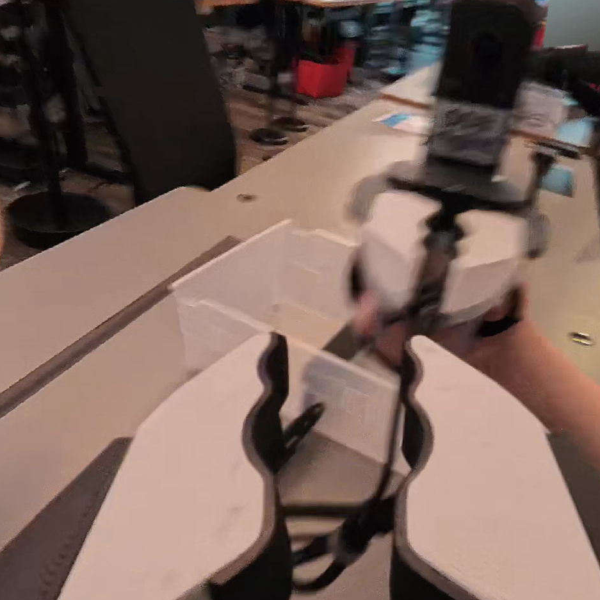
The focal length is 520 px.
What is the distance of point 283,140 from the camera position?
3604 mm

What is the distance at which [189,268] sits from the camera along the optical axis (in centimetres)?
72.4

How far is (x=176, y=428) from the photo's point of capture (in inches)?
3.75

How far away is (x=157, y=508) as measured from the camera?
7.7 centimetres

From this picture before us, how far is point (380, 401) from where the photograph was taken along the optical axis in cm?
42.2

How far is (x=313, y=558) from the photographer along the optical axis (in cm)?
36.8

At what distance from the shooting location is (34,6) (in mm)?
2380

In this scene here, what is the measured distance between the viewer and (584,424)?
1.151 ft
